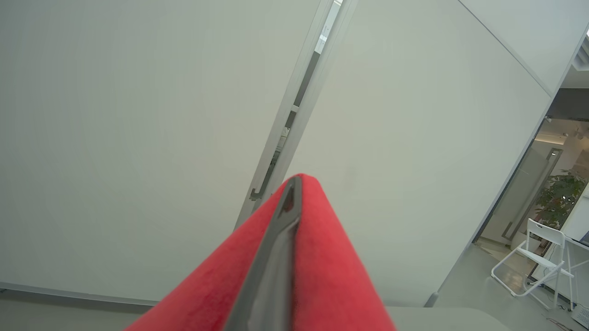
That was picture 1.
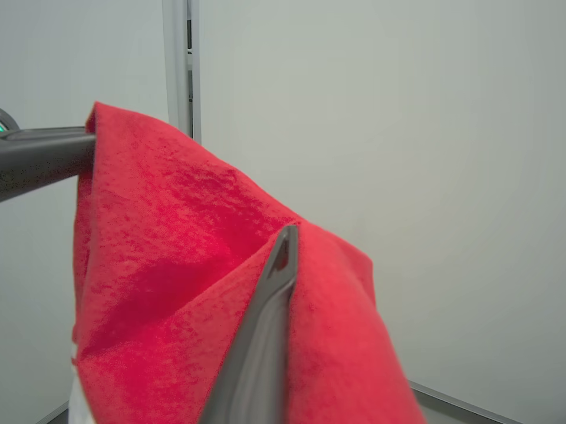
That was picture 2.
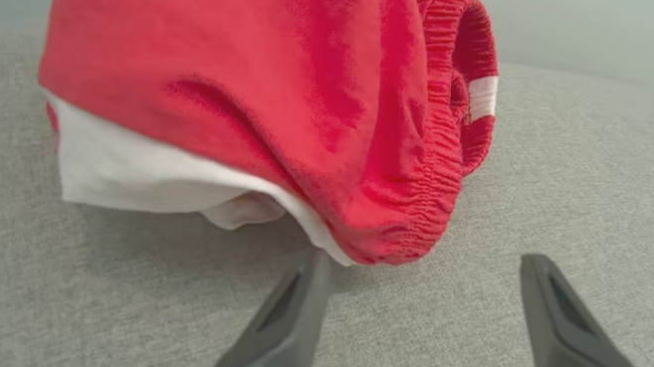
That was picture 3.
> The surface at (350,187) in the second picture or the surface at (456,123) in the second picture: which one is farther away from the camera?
The surface at (350,187) in the second picture.
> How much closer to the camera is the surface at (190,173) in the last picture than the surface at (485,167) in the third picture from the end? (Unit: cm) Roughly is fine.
77 cm.
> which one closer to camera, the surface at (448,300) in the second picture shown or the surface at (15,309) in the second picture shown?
The surface at (15,309) in the second picture shown.
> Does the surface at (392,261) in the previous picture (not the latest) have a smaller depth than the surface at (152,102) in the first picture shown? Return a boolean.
False
